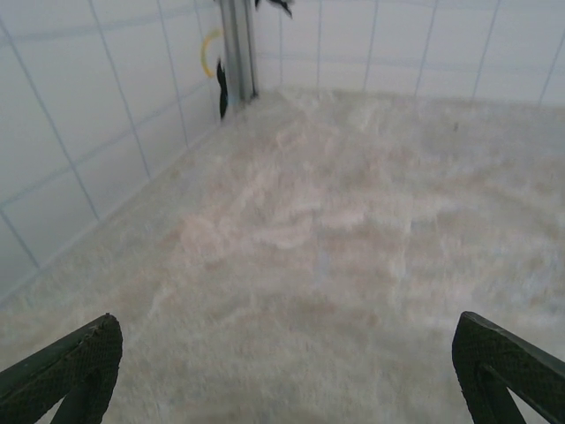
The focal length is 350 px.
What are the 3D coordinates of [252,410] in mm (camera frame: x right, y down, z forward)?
(-13, 90, 157)

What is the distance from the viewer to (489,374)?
0.079 metres

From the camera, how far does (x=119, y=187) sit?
371 mm

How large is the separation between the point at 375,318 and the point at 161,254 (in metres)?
0.150

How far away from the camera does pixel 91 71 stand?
314 mm

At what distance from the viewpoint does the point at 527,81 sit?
0.437 m

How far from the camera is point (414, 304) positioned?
19.9 cm

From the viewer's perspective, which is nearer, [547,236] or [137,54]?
[547,236]

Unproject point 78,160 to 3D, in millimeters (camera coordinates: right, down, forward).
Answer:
(-188, -49, 317)

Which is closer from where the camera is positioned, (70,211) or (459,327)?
(459,327)

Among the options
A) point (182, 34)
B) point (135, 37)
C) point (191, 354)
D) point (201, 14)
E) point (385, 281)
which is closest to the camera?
point (191, 354)

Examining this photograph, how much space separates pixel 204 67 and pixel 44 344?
15.69 inches

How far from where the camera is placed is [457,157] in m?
0.332

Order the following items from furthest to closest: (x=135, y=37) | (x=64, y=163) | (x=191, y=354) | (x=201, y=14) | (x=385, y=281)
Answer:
(x=201, y=14) → (x=135, y=37) → (x=64, y=163) → (x=385, y=281) → (x=191, y=354)

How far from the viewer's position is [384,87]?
0.503 m

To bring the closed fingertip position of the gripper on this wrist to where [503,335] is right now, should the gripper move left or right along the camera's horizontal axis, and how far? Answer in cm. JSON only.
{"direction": "right", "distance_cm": 4.8}

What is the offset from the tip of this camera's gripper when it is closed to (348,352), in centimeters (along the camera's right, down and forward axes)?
(3.3, 3.8, 8.2)

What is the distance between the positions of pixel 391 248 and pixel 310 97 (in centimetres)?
31.7

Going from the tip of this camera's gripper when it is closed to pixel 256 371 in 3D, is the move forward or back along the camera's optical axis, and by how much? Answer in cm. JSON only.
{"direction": "forward", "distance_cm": 7.7}

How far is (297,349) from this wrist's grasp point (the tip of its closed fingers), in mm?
94

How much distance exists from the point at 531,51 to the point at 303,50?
0.960ft

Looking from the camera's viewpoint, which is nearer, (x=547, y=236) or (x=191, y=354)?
(x=191, y=354)

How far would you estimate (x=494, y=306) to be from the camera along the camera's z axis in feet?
0.638

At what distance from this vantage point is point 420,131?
38.2cm

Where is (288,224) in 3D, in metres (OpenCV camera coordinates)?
(0.005, 0.008, 0.264)

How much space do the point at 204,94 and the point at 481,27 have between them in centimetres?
36.8

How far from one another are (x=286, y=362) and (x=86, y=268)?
0.155m
